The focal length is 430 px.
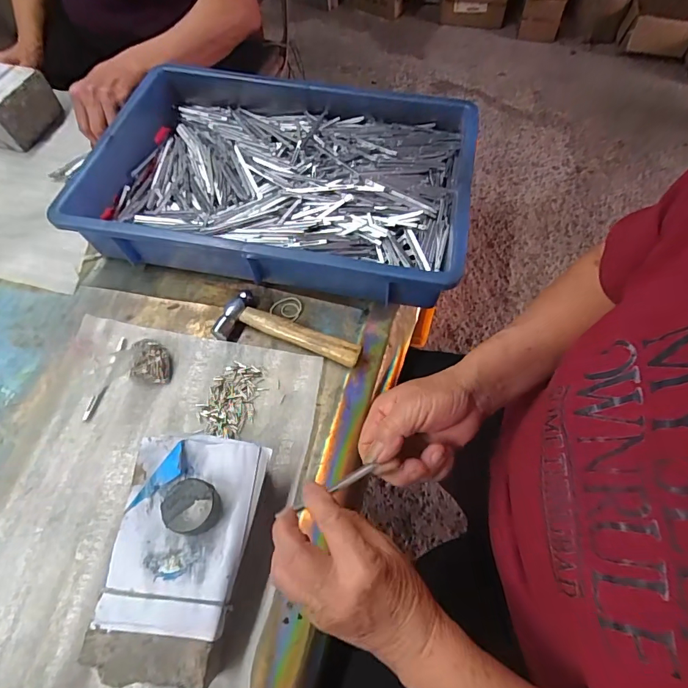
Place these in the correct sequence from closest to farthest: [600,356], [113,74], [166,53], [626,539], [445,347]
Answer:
[626,539] < [600,356] < [113,74] < [166,53] < [445,347]

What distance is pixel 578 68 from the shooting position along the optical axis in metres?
1.34

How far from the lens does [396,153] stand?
1.659ft

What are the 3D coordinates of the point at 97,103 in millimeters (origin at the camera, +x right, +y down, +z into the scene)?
(-297, -293, 522)

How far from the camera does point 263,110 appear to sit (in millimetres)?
577

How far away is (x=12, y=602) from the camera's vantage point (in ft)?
1.11

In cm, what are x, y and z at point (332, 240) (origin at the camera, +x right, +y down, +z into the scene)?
(-1.2, -11.3, 46.4)

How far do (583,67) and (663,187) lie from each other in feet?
1.70

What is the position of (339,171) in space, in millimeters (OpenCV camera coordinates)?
(-4, -206, 503)

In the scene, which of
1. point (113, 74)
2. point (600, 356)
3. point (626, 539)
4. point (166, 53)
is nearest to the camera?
point (626, 539)

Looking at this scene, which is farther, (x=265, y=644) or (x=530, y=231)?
(x=530, y=231)

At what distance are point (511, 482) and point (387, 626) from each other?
0.496ft

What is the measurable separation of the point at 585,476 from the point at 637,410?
5.2 cm

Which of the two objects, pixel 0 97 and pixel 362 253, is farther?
pixel 0 97

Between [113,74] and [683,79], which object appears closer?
[113,74]

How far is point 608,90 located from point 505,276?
782mm

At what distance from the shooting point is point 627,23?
1.27 m

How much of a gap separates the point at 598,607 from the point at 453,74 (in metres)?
1.60

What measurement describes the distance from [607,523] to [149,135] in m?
0.63

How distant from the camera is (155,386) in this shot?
1.438 ft

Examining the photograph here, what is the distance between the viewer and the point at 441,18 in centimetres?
153.5

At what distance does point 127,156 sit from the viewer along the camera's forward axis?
0.53 m

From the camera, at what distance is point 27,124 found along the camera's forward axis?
0.59 meters
